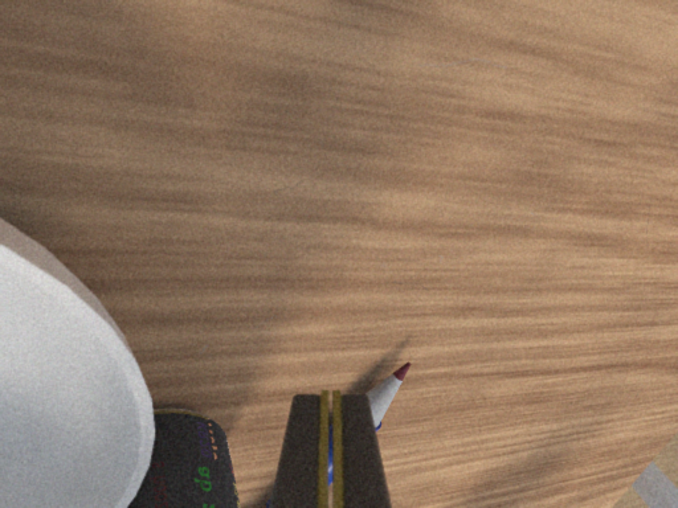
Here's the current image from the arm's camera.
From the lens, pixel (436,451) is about 26.6 centimetres away.
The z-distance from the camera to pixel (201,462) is 16.9 centimetres.
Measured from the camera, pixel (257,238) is 15.8 centimetres away.
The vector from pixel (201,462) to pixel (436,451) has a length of 13.9 centimetres.
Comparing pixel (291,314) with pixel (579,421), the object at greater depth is pixel (579,421).
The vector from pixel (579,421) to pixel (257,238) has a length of 23.8 centimetres.
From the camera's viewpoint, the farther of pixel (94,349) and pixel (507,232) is pixel (507,232).
